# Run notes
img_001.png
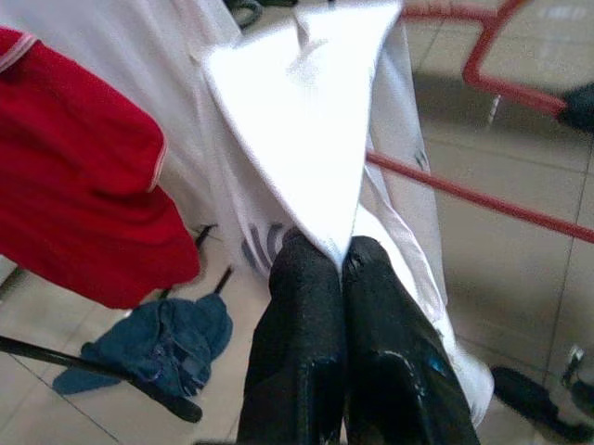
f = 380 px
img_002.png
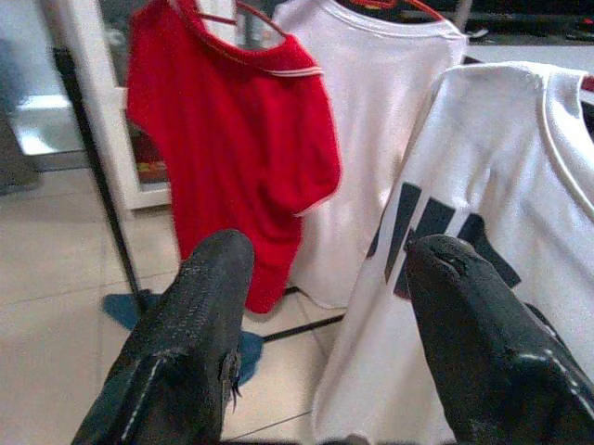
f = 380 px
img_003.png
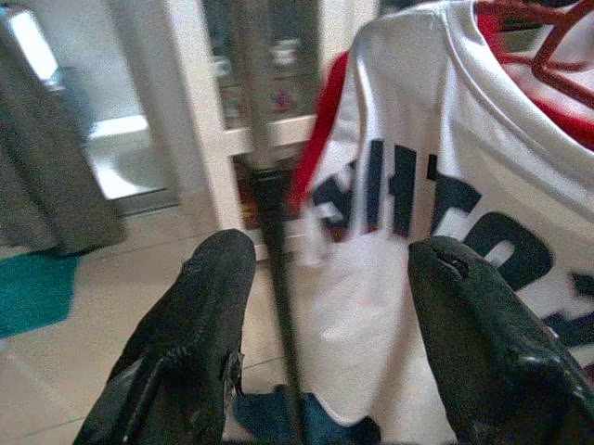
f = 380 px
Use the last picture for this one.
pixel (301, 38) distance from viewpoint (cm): 86
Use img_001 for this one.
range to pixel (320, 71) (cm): 12
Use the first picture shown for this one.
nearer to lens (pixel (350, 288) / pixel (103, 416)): pixel (350, 288)
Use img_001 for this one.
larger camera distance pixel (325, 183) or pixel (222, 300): pixel (222, 300)
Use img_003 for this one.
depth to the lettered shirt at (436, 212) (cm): 32
